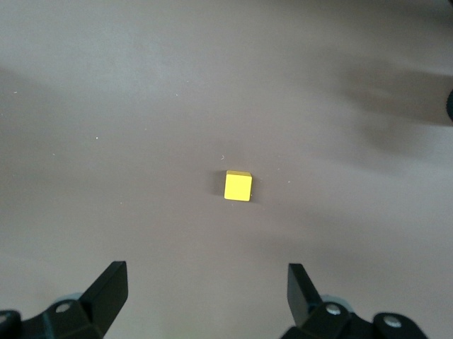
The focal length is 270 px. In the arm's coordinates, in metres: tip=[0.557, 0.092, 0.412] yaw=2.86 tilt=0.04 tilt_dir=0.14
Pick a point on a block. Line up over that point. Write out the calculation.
Block: at (238, 183)
Spot straight below the gripper: (227, 176)
Offset right in the image ≈ 0.020 m
Offset up in the image ≈ -0.014 m
Image right, in the arm's axes = (cos(yaw), sin(yaw)) = (cos(2.86), sin(2.86)) = (-0.961, 0.278)
Image up, in the arm's axes = (-sin(yaw), cos(yaw)) = (-0.278, -0.961)
Move = offset right × image right + offset up × image up = 0.020 × (-0.961, 0.278) + (-0.014) × (-0.278, -0.961) = (-0.015, 0.019) m
Goal = tip + move = (0.557, 0.092) + (-0.015, 0.019) = (0.542, 0.111) m
Length of the move = √((-0.015)² + 0.019²) = 0.024 m
Lined up to begin with (within 0.02 m)? 0.024 ≥ 0.02, so no
